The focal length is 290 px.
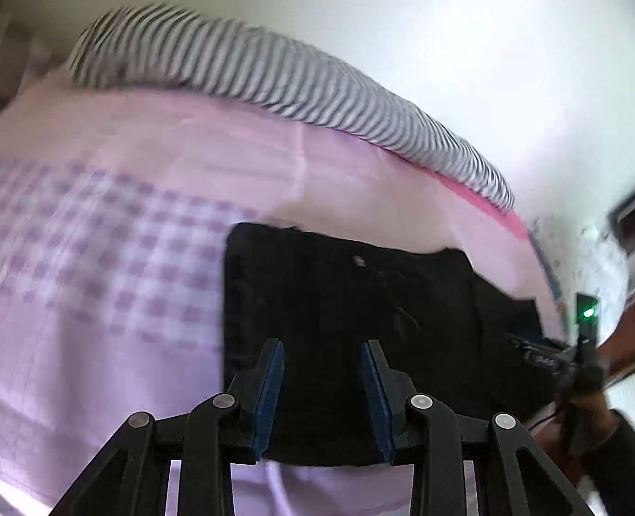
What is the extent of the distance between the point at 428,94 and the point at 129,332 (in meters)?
0.687

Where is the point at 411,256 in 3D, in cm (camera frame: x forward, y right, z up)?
(30.0, 10.2, 0.2)

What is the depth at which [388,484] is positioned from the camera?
162 millimetres

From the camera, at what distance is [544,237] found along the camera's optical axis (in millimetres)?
871

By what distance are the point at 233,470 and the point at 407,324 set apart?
7.29 inches

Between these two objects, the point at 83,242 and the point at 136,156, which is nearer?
the point at 83,242

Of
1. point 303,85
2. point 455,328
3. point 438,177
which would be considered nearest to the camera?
point 455,328

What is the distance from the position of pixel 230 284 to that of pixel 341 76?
1.114 feet

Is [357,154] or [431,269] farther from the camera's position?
[357,154]

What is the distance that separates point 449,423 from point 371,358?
0.041 m

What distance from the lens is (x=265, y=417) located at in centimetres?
7.3

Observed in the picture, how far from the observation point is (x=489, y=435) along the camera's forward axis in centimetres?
5.7

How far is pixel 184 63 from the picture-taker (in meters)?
0.266

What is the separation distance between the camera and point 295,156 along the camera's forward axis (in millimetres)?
337

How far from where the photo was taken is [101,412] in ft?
0.376

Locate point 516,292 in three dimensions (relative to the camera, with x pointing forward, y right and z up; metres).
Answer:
(0.453, 0.383, -0.062)

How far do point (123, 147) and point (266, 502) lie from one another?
32.1 cm

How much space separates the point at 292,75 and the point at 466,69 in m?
0.448

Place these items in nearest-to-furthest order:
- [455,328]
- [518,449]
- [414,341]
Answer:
1. [518,449]
2. [414,341]
3. [455,328]

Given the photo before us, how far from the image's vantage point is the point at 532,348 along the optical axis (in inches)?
10.74

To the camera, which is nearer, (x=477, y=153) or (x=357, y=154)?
(x=357, y=154)

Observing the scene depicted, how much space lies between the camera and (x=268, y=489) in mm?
134

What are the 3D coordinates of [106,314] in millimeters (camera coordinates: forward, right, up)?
(149, -139, -35)
